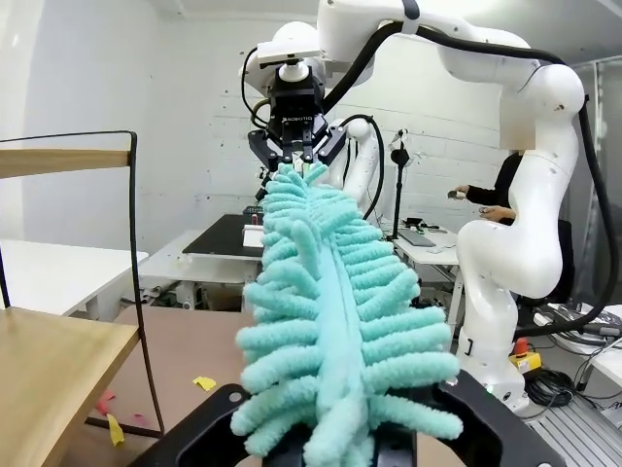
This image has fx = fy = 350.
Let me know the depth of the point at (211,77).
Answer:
about 3.04 m
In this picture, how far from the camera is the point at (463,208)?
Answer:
about 3.60 m
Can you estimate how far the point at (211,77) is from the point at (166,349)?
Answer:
about 3.10 m
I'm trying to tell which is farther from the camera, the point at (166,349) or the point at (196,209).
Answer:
the point at (196,209)
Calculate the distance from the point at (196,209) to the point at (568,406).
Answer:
about 3.22 m
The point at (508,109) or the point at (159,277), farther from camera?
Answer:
the point at (159,277)
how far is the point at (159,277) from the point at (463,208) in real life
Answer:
about 3.16 m
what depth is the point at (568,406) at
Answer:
about 0.61 m
